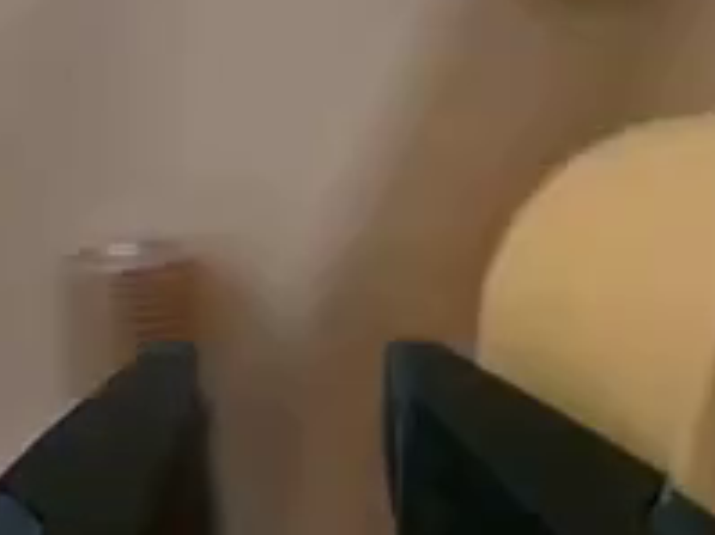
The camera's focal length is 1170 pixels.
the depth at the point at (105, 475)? ~75 mm
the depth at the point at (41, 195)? ~121 mm
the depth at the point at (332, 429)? ~134 mm
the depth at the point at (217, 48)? ~123 mm
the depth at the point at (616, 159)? ~120 mm
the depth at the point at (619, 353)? ~95 mm
